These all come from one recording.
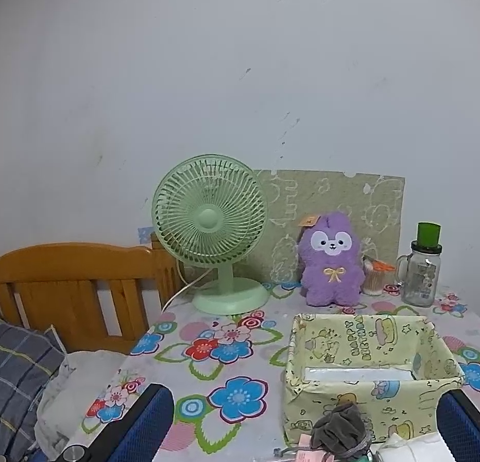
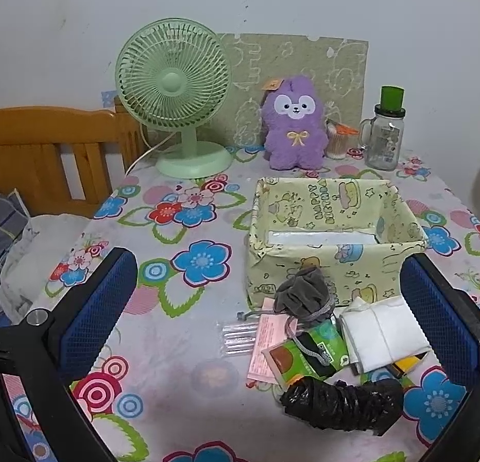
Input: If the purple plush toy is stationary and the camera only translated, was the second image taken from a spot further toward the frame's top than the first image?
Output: no
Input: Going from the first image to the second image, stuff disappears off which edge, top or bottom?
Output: top
